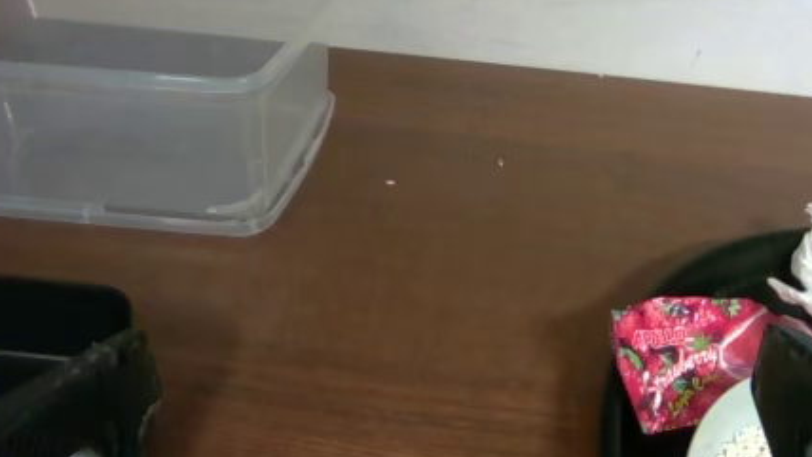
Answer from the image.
Which way should the end effector shift to line up with the red wrapper, left or right? right
how far do the fingers have to go forward to get to the red wrapper
Round it. 6 inches
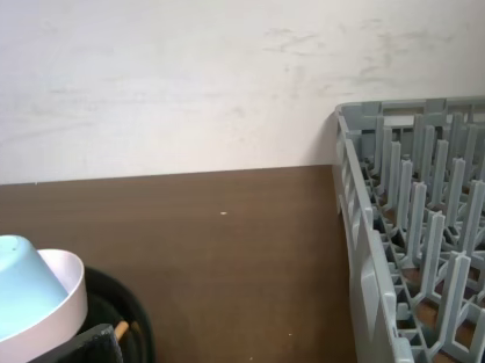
Which way should the end effector shift to line up with the light-blue cup, left or right? left
how far do the fingers have to go forward to get to the light-blue cup
Round it. 6 inches
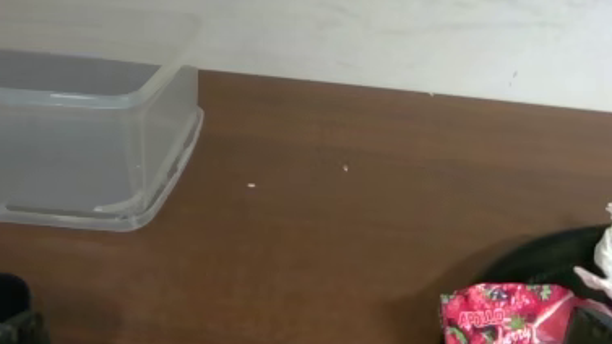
Which way should the end effector shift to line up with the red wrapper, left or right? right
how far do the fingers have to go forward to get to the red wrapper
Round it. 6 inches
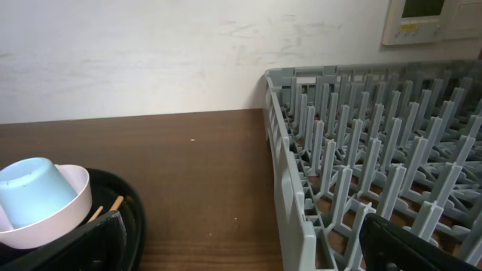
Which way should the end effector shift to line up with the cup, left or right? left
how far do the fingers have to go forward to get to the cup
Round it. 6 inches
